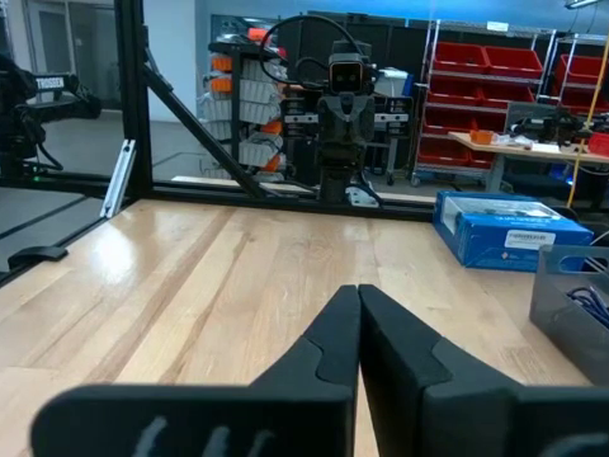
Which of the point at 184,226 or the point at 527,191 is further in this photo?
the point at 527,191

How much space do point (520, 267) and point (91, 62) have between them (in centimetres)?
521.9

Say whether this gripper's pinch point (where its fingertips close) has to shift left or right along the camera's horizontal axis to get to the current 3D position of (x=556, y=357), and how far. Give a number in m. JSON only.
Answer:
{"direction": "right", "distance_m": 0.231}

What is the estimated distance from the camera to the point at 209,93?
283.3cm

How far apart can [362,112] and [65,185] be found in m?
0.576

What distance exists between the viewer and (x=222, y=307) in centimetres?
43.2

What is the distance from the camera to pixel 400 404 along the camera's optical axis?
67mm

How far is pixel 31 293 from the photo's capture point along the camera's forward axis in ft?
1.419

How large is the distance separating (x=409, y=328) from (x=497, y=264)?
55.1 centimetres

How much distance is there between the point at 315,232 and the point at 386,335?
23.02 inches

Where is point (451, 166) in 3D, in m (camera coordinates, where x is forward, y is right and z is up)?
(4.238, 1.538, 0.644)

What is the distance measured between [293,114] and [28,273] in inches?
15.09

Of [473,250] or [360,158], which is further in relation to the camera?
[360,158]

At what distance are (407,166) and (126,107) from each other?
12.919ft

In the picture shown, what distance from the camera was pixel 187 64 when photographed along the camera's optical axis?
450.3 cm

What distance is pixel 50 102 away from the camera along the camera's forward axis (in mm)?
788

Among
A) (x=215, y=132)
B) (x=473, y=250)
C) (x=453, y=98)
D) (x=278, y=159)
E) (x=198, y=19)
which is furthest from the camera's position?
(x=198, y=19)

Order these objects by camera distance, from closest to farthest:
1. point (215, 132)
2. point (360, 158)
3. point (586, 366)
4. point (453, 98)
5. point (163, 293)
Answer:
point (586, 366) < point (163, 293) < point (360, 158) < point (215, 132) < point (453, 98)

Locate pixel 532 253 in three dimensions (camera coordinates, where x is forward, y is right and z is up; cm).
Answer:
(55.7, 31.7, -3.5)

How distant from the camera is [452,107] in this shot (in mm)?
3780

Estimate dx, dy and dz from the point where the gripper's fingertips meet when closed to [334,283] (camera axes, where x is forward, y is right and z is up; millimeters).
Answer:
(393, 23, -49)

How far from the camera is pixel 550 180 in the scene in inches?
128.82

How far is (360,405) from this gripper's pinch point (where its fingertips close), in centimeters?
23.7

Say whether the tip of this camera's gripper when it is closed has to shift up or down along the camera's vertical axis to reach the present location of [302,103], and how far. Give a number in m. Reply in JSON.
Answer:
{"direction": "up", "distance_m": 0.195}

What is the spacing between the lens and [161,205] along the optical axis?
2.452 ft

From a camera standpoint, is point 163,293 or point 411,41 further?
point 411,41

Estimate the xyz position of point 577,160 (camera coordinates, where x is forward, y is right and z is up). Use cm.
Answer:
(218.9, 150.4, 37.3)
